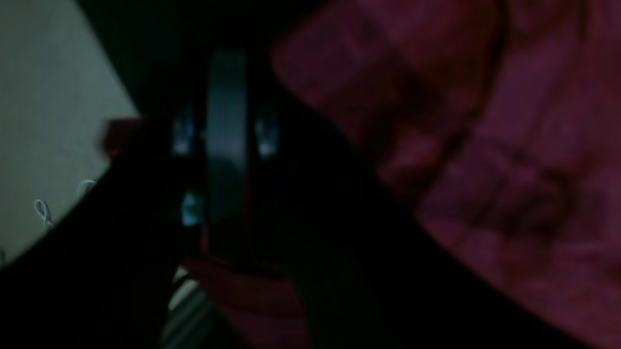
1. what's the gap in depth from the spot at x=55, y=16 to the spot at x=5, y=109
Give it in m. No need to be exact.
Roughly 0.21m.
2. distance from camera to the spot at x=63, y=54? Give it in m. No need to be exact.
Roughly 1.31m.
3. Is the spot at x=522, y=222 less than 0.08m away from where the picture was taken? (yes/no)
No.
